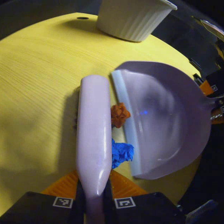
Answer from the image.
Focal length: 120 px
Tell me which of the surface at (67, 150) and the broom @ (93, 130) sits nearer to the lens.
the broom @ (93, 130)
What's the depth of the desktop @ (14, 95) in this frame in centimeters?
13.7 centimetres
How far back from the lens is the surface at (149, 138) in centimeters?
18.1 centimetres
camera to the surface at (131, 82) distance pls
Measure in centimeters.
20.1 centimetres
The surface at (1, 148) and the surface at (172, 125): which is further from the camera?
the surface at (172, 125)
